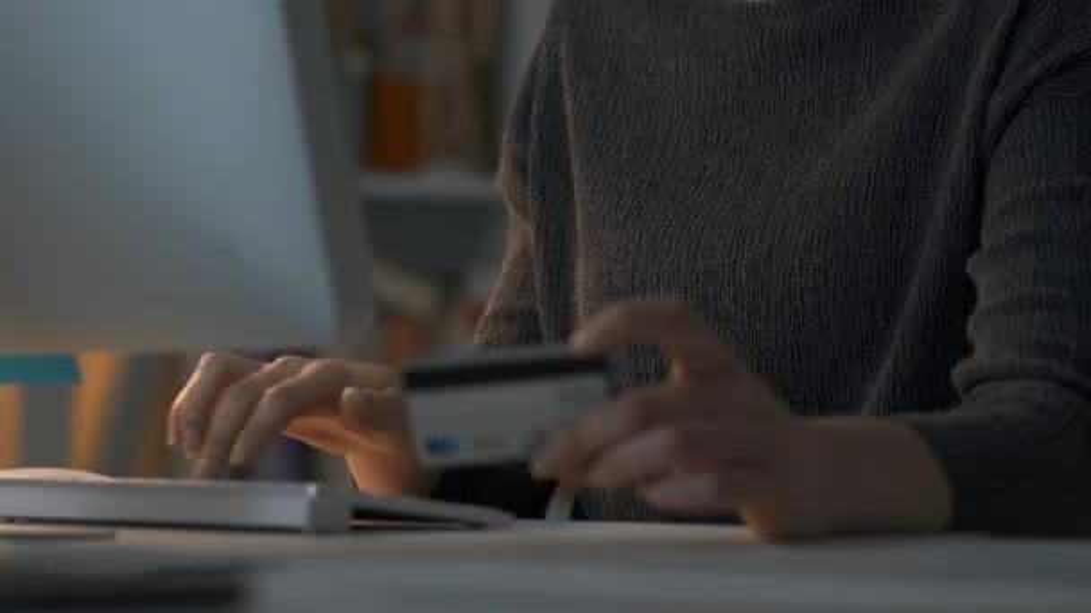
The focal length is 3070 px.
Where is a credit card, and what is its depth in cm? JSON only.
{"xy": [497, 402], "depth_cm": 126.8}
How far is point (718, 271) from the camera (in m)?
1.854
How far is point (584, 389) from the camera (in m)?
1.268
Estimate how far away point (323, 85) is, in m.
1.456
